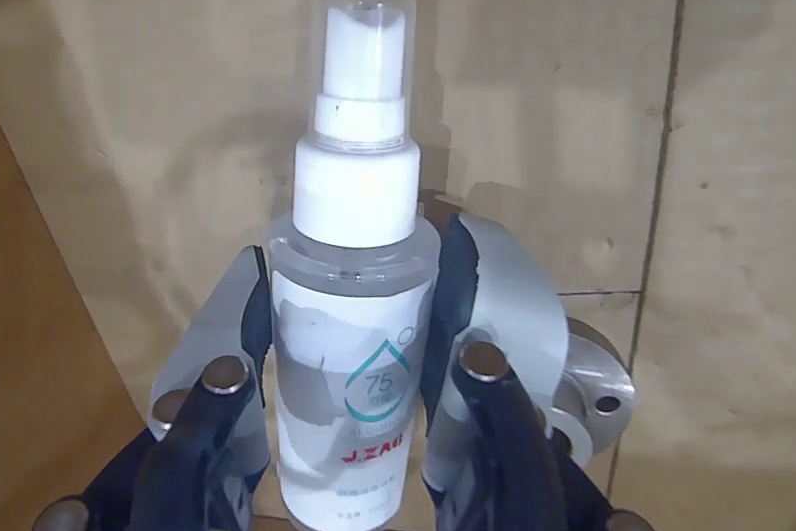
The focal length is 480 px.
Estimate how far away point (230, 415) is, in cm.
8.1
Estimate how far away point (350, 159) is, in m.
0.10
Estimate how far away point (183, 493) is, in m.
0.07
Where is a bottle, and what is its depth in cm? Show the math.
Position in the image: (351, 256)
Edges: (271, 268), (436, 261)
Apparent span = sqrt((436 - 271)^2 + (268 - 261)^2) = 165 px
True span ≈ 3.6 cm
Distance = focal length * true span / apparent span = 480 * 3.6 / 165 = 10.5 cm
